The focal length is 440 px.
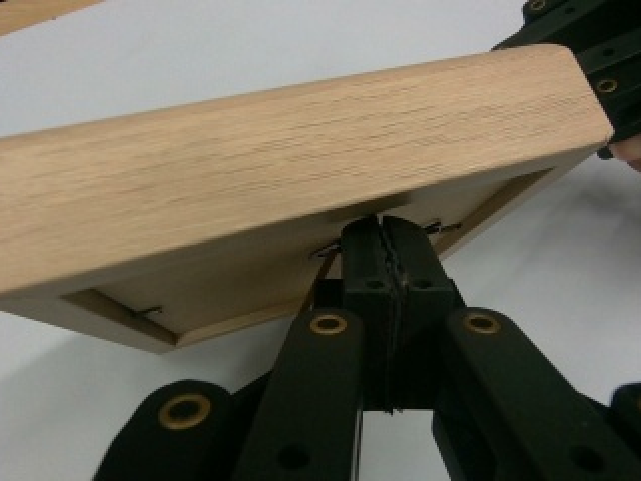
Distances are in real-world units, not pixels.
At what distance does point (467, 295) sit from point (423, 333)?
12.7cm

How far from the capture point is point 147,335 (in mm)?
141

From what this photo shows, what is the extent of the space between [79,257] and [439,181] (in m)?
0.07

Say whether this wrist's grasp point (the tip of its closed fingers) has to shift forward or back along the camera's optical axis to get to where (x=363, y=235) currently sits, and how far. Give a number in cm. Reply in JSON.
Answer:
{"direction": "back", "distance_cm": 2.2}

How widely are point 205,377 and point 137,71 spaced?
0.22 meters

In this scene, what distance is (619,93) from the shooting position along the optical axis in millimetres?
119

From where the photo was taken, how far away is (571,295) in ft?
0.64

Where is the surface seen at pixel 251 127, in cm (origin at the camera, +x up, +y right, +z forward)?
(2.1, -1.3, 8.1)

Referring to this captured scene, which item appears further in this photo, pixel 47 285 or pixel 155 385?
pixel 155 385

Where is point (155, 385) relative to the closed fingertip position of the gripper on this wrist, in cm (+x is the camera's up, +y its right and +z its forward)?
(-4.9, -7.8, 5.7)

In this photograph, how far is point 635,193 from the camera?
0.23 m

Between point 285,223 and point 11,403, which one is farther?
point 11,403

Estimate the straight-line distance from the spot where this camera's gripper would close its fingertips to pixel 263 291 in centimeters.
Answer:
5.7

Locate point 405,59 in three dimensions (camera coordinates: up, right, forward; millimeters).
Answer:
(129, 61, 306)

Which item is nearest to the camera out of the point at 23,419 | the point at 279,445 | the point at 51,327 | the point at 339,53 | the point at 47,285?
the point at 279,445

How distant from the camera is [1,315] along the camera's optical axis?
0.19 metres

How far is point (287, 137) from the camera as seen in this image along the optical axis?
82 mm

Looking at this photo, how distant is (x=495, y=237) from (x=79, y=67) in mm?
285

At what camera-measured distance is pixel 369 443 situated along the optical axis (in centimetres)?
15.7

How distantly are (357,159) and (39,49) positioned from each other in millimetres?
323

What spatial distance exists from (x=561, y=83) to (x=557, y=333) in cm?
12.7

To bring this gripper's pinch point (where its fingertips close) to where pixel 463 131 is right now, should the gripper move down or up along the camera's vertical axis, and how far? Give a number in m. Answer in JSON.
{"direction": "up", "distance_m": 0.030}

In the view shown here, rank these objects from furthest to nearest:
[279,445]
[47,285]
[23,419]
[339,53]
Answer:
[339,53] → [23,419] → [47,285] → [279,445]

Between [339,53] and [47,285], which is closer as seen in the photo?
[47,285]

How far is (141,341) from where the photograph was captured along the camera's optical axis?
149mm

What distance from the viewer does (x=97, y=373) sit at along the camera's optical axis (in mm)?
173

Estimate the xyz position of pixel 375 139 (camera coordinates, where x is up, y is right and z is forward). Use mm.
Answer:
(20, 11, 84)
